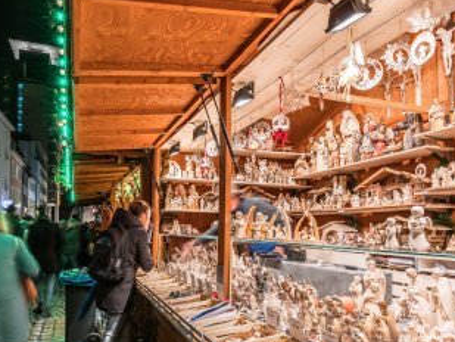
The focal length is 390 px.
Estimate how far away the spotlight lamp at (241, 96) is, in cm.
471.5
